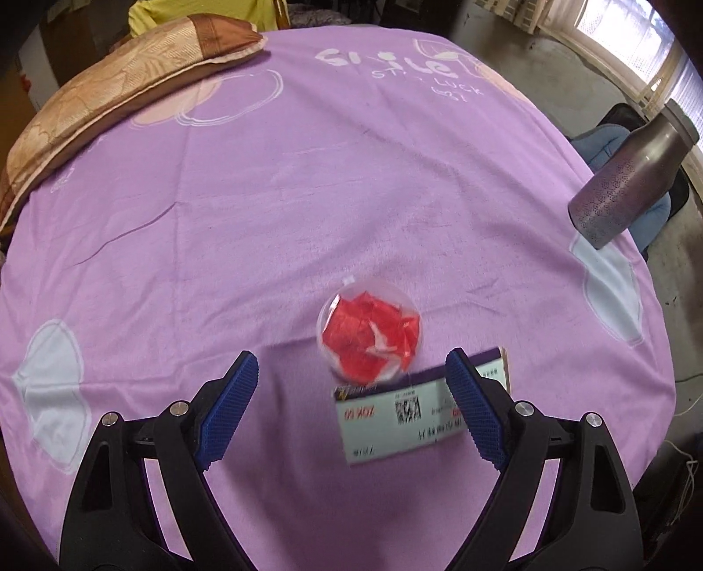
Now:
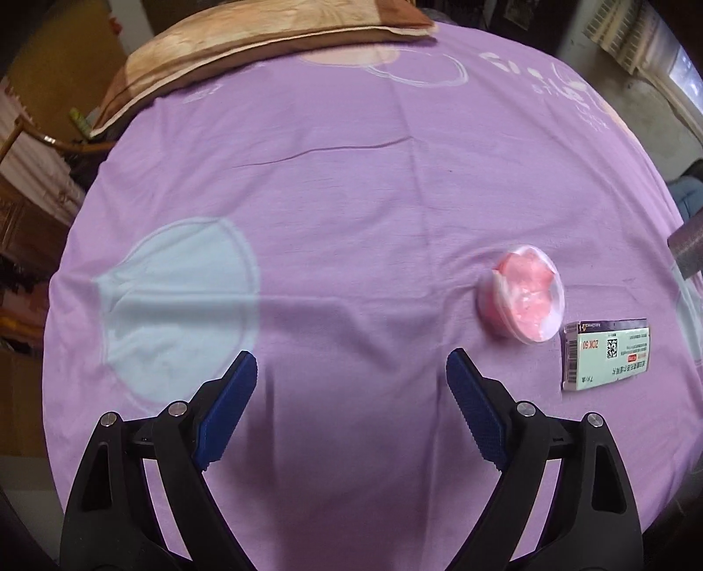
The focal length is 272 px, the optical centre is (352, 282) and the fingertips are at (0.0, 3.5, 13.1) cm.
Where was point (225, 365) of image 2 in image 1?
[82, 435]
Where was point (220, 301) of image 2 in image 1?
[67, 390]
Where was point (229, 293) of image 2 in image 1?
[68, 384]
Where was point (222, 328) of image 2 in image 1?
[75, 409]
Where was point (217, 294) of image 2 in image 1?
[65, 385]
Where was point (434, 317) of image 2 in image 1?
[176, 392]
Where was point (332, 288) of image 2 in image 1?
[117, 373]
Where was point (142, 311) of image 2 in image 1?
[37, 400]
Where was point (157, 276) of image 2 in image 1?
[39, 372]
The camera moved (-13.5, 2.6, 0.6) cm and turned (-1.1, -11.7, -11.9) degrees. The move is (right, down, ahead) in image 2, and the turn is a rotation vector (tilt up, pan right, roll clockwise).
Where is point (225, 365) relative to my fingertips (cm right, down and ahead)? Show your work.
In image 1: (82, 435)
Lens distortion: too large to triangulate
Depth by eye ≈ 14.3 cm
Right of the camera ≈ -7.5 cm
Down from the camera ≈ 4.9 cm
From the fingertips = (right, down, depth) − fingertips = (-7.5, 4.9, 14.3) − (0.0, 3.5, 13.1) = (-7.5, 1.4, 1.2) cm
Is that point where the fingertips would close? no
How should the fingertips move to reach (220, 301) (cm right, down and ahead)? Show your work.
In image 1: (67, 390)
Lens distortion: too large to triangulate
Depth by eye ≈ 15.0 cm
Right of the camera ≈ -7.9 cm
Down from the camera ≈ 1.1 cm
From the fingertips = (right, down, depth) − fingertips = (-7.9, 1.1, 15.0) − (0.0, 3.5, 13.1) = (-7.9, -2.4, 1.9) cm
Is that point where the fingertips would close? no
